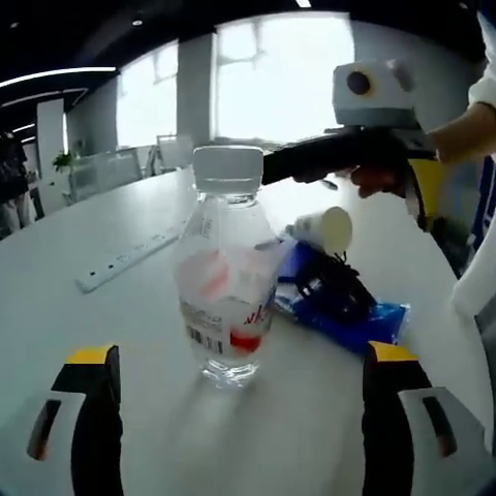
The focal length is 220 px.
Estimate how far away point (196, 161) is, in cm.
8.6
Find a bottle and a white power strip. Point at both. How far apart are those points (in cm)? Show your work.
Bottle: at (228, 257), depth ≈ 9.5 cm
White power strip: at (112, 268), depth ≈ 31.2 cm
Gap across the image ≈ 19.5 cm
Depth gap = 31.2 - 9.5 = 21.7 cm
Straight-line distance = sqrt(gap across the image^2 + depth gap^2) = sqrt(19.5^2 + 21.7^2) = 29.2 cm
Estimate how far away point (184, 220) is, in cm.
47.5
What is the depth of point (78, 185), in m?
1.623
